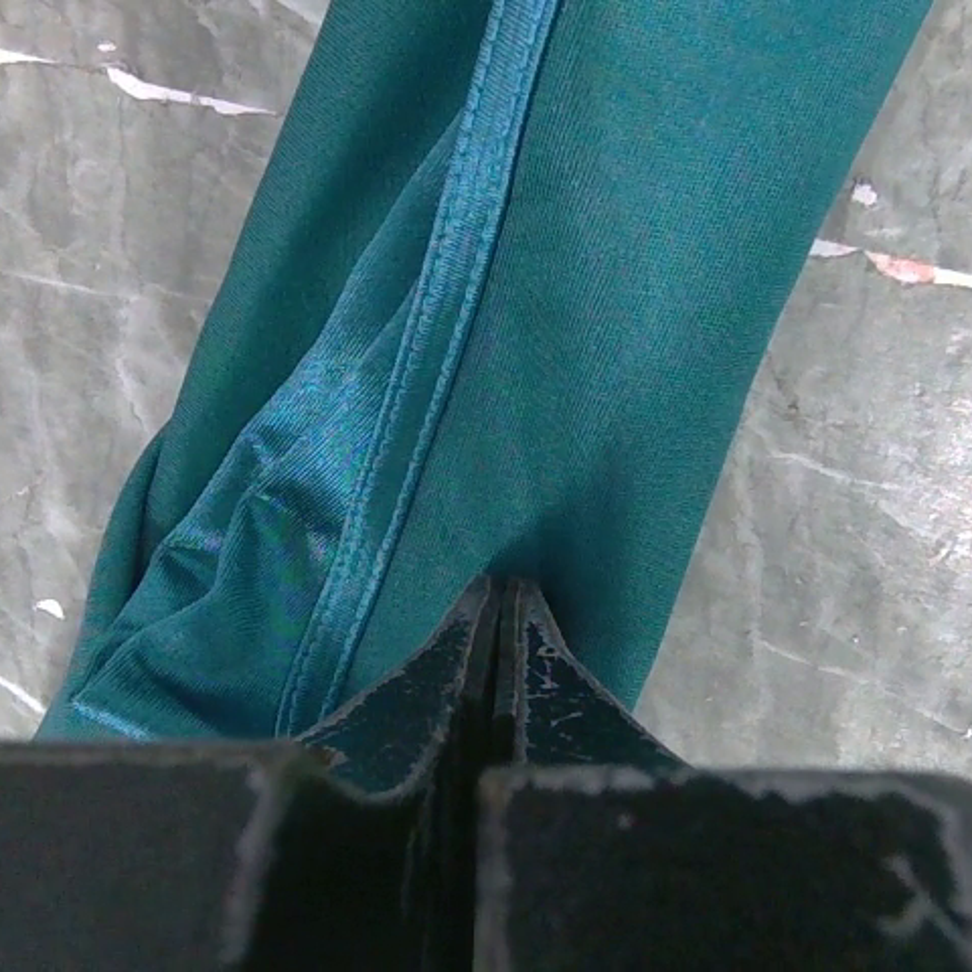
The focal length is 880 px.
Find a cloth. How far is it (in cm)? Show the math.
Pixel: (553, 177)
Edge pixels: (231, 261), (720, 467)
Span in the image = √((720 − 231)² + (467 − 261)²) = 531 px
True span ≈ 8.7 cm
Distance from the camera = focal length × true span ÷ span in the image = 880 × 8.7 ÷ 531 = 14.4 cm
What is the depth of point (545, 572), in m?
0.144
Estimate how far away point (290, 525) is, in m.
0.149
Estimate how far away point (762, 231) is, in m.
0.130
